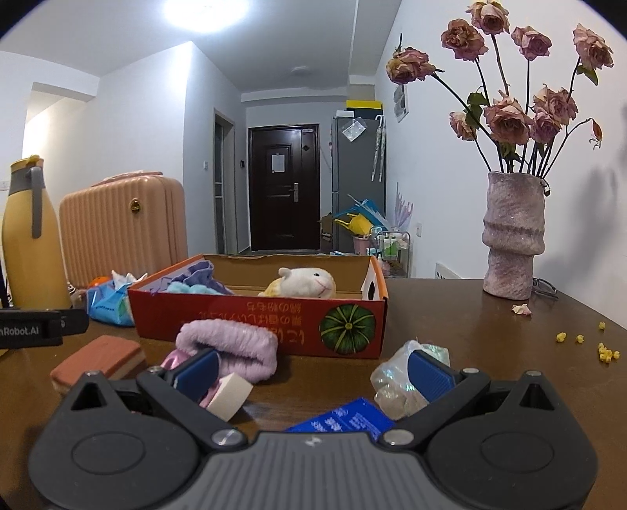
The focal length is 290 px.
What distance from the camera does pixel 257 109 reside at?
410.4 centimetres

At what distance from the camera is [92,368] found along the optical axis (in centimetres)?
21.3

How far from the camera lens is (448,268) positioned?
4.295 ft

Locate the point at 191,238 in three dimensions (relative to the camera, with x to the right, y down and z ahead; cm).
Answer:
(-124.0, -45.3, 275.7)

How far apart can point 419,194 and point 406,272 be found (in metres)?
0.575

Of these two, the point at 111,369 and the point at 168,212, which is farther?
the point at 168,212

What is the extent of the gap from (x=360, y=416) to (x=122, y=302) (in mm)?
374

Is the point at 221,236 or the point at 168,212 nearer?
the point at 168,212

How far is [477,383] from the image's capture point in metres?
0.076

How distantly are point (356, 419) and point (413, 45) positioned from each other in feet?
7.058

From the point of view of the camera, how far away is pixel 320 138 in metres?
4.236

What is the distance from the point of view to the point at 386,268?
2.035m

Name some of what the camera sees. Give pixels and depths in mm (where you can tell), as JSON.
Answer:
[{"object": "blue packet", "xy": [345, 422], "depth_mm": 183}, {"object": "red cardboard box", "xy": [243, 314], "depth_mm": 309}, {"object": "crinkly clear bag", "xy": [396, 380]}, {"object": "terracotta sponge", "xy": [98, 360], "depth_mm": 228}, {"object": "yellow-and-white plush", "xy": [309, 283], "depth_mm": 330}, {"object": "purple cloth", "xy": [195, 274], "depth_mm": 348}]

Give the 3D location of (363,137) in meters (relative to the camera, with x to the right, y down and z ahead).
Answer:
(0.501, -1.495, 2.712)

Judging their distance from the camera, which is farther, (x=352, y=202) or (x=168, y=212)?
(x=352, y=202)

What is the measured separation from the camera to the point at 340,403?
0.786 ft

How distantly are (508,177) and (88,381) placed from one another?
1.919 feet

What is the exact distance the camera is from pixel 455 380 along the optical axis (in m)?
0.088
